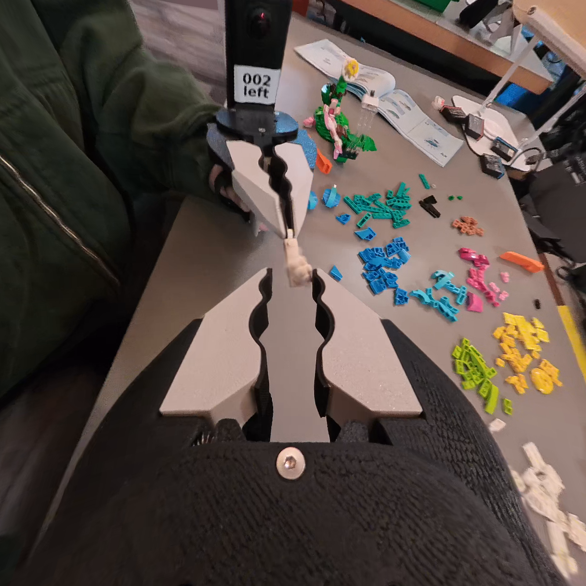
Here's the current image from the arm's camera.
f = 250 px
Question: How far does the camera sit from pixel (493, 548)? Tell me briefly.
Answer: Roughly 40 mm.

Question: I need to know which is nearer the camera, pixel (486, 268) or pixel (435, 16). Answer in a sentence.
Answer: That's pixel (486, 268).

Question: does the camera sit more than 100 mm from pixel (580, 562)
Write 1 for yes and 0 for no.
Answer: 1

Question: What's the range from the camera to pixel (461, 200)? Answer in a sentence.
Answer: I'd estimate 444 mm.

Question: Is pixel (502, 81) in front of pixel (235, 380), as seen from the camera? Write 1 for yes and 0 for no.
Answer: 0

Question: Using depth, how far is pixel (493, 548) from pixel (486, 268)? Answer in a sentence.
Answer: They're about 444 mm apart.

